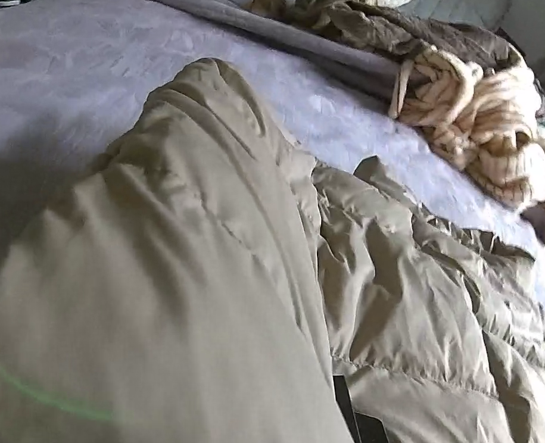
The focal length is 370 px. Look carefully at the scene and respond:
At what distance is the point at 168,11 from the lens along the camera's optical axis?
18.89 inches

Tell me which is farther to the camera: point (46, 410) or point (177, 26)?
point (177, 26)

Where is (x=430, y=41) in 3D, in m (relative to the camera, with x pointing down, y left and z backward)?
(-0.305, -0.245, -0.512)

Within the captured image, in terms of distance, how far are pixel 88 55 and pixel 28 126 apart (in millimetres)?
134

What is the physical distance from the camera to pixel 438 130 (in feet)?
1.963

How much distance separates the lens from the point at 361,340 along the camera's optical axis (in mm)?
154

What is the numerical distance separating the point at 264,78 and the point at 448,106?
0.286 metres

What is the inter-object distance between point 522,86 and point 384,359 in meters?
0.682

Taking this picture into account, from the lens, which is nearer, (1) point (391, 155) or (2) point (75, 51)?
(2) point (75, 51)

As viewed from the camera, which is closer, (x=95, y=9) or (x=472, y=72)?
(x=95, y=9)

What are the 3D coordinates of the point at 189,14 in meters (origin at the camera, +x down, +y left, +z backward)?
(-0.326, 0.130, -0.500)

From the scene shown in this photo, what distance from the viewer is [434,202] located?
451 millimetres

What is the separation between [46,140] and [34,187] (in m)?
0.048

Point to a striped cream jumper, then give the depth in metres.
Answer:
[499,125], 0.545 metres

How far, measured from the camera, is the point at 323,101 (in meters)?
0.494

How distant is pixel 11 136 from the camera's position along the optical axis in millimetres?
226

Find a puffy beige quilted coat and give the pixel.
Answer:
(416, 315)

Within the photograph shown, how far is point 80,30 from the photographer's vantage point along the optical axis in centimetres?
35.5

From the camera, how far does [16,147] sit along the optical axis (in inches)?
8.79
